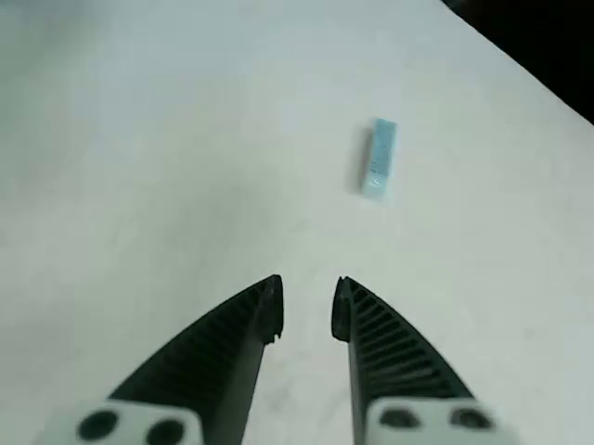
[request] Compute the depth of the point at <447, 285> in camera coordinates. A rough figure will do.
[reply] Approximately 11 inches.
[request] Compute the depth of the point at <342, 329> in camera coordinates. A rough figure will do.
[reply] Approximately 5 inches.
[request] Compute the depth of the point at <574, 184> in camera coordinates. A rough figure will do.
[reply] Approximately 13 inches.
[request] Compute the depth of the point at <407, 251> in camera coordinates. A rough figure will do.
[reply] Approximately 11 inches.
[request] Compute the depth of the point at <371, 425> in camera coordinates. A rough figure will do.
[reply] Approximately 3 inches.
